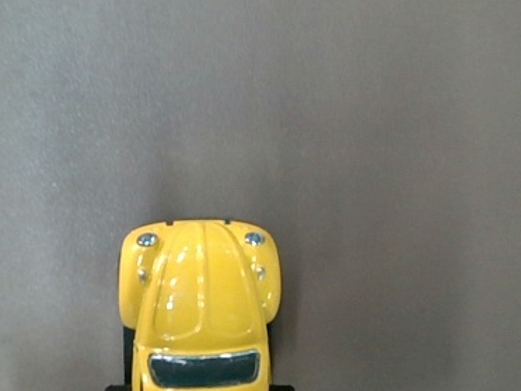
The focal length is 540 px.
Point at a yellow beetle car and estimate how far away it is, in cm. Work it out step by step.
Position in the image: (198, 279)
Opposite edges: (130, 379), (271, 379)
Size in pixels = 271 - 130 = 141 px
True size ≈ 3.8 cm
Distance = focal length · true size / size in pixels = 540 · 3.8 / 141 = 14.6 cm
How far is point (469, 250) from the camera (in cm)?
18.0
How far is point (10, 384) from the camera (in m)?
0.168
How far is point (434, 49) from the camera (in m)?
0.175
